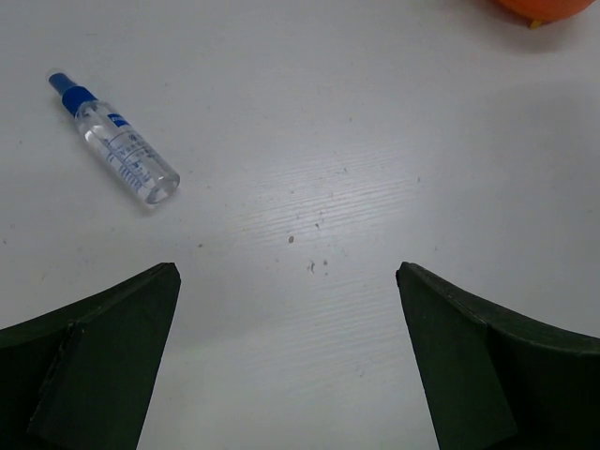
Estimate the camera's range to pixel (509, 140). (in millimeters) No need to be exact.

351

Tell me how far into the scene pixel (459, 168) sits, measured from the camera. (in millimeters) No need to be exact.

333

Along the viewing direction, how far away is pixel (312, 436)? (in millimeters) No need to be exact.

251

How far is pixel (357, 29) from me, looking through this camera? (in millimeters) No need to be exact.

361

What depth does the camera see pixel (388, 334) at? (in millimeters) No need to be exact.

279

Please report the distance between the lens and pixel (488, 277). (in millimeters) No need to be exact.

306

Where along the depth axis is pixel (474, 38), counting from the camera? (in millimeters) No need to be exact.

382

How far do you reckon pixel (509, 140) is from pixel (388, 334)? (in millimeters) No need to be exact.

225

